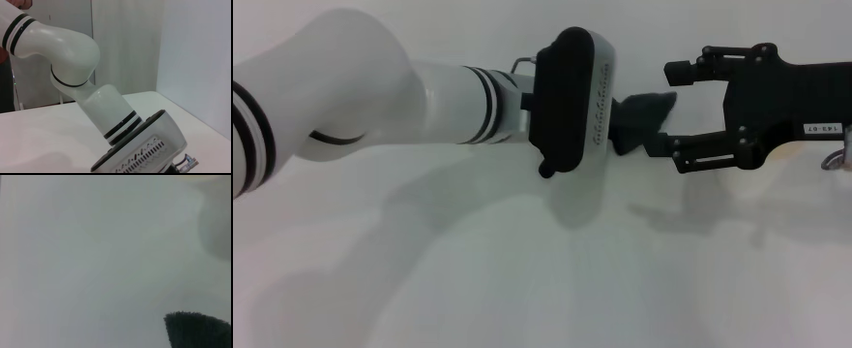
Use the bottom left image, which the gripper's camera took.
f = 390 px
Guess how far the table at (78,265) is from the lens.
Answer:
I'd estimate 36.1 cm.
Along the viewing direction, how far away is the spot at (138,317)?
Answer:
Its depth is about 28.5 cm.
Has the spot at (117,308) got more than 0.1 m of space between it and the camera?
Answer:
Yes.
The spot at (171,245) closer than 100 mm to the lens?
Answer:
No.
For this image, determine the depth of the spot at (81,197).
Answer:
About 40.3 cm from the camera.
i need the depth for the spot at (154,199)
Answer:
32.3 cm.
